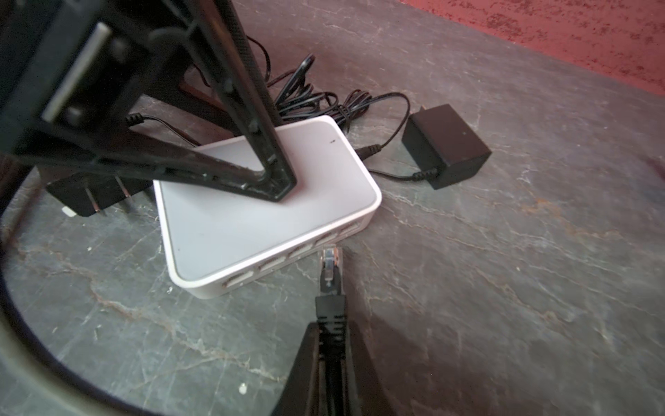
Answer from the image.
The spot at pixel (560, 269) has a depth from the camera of 14.3 cm.
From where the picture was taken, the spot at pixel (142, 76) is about 6.4 cm away.
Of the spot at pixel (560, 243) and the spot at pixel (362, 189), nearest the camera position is the spot at pixel (362, 189).
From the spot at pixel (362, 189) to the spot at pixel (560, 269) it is 13.3 cm.
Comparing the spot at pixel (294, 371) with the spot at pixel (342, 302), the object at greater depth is the spot at pixel (342, 302).
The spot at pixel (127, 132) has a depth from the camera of 7.6 cm.
